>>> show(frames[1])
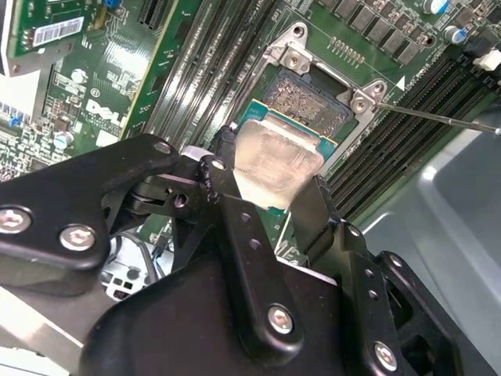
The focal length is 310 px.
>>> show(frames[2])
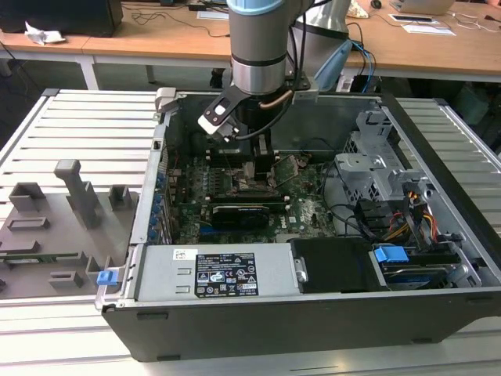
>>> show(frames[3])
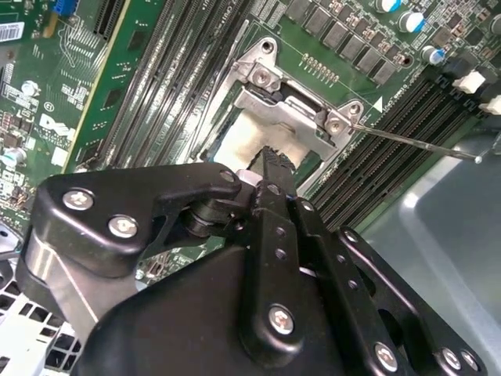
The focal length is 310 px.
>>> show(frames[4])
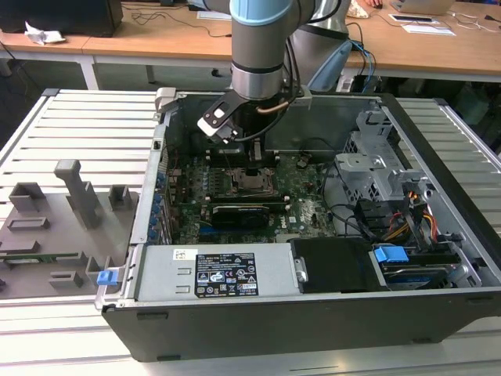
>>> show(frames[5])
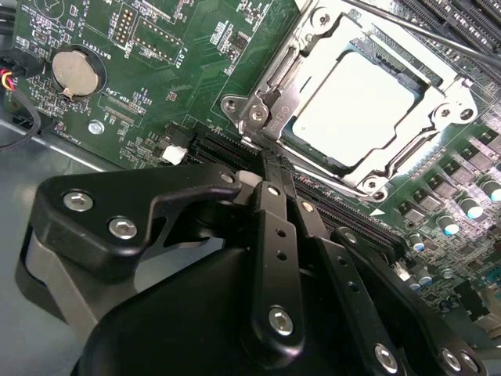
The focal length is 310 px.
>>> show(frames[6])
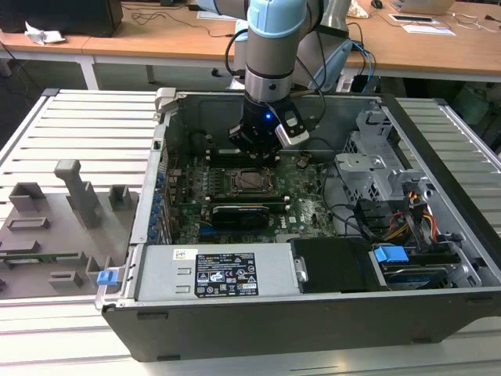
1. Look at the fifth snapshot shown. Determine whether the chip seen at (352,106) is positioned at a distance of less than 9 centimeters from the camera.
No
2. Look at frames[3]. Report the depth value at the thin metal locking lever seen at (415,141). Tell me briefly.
17.0 centimeters from the camera.
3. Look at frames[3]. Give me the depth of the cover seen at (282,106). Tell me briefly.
Approximately 15.2 centimeters.
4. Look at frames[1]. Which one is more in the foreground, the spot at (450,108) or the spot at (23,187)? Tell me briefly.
I'd say the spot at (23,187).
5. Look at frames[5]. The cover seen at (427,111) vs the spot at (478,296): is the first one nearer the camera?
Yes
